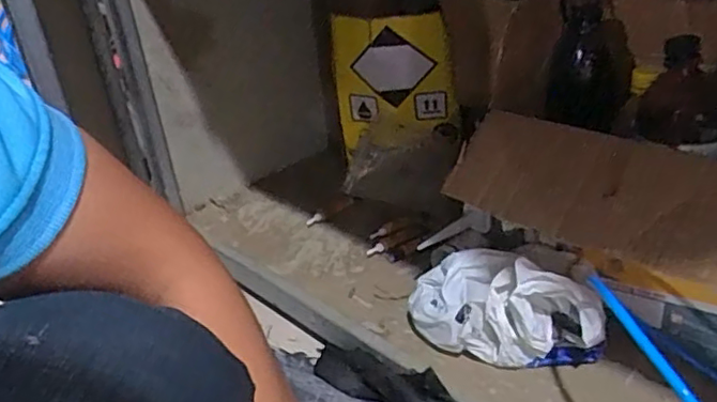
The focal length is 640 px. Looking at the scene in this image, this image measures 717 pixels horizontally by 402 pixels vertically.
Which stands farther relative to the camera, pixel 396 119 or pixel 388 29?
pixel 396 119

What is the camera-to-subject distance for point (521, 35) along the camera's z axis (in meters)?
0.847

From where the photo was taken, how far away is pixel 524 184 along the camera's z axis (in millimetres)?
662

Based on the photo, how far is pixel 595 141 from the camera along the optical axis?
2.075ft

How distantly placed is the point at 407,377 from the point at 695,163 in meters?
0.343

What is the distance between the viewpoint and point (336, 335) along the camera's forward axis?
0.751m

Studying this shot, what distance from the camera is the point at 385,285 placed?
0.825 metres

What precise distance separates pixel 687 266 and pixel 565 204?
129 mm

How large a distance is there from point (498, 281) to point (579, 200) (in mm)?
136

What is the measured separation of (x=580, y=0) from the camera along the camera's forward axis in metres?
0.758

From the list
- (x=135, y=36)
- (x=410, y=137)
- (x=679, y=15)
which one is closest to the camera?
(x=679, y=15)

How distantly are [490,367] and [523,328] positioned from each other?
0.192 feet

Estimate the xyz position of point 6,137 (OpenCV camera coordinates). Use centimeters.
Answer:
(-13.2, -2.4, 24.1)

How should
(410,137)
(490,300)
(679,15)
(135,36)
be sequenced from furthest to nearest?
(410,137)
(135,36)
(679,15)
(490,300)

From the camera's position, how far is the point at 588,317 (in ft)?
2.097

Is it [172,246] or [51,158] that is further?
[172,246]

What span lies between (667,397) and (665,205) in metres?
0.210

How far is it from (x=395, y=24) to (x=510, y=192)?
0.356 metres

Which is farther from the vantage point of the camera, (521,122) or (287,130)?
(287,130)

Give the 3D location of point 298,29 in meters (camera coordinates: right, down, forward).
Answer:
(-0.094, -0.267, 0.995)

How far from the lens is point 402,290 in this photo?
2.672 ft

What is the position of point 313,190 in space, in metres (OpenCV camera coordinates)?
(-0.077, -0.017, 1.086)

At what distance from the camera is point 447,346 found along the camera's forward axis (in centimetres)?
70.5
